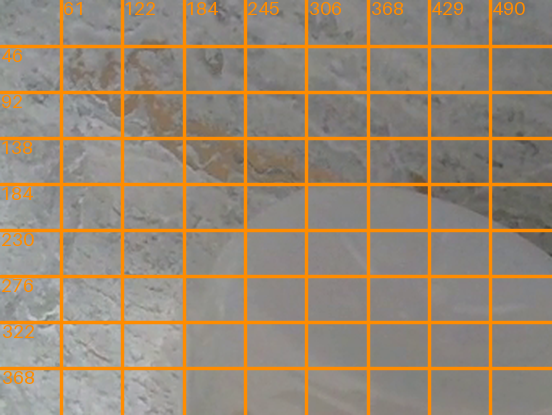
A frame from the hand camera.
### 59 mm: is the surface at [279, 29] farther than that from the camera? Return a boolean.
true

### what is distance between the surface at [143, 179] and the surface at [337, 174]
46 mm

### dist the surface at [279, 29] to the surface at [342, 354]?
62 mm

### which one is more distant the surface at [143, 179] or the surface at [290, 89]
the surface at [143, 179]

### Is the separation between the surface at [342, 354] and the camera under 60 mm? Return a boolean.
false

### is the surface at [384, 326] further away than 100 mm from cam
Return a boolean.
false

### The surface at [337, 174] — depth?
118 mm

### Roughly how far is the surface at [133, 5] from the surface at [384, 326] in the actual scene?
84 mm

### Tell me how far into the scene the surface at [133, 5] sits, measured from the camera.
132 mm

